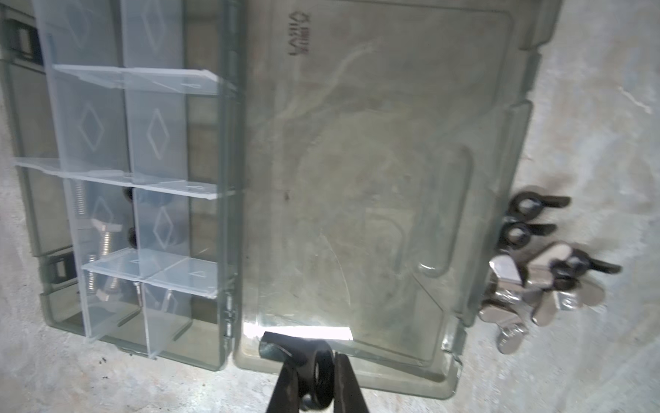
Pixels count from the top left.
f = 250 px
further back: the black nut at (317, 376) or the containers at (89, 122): containers
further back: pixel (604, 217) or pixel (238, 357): pixel (238, 357)
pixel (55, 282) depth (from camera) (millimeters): 240
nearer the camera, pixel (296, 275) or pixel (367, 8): pixel (367, 8)
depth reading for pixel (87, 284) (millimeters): 216
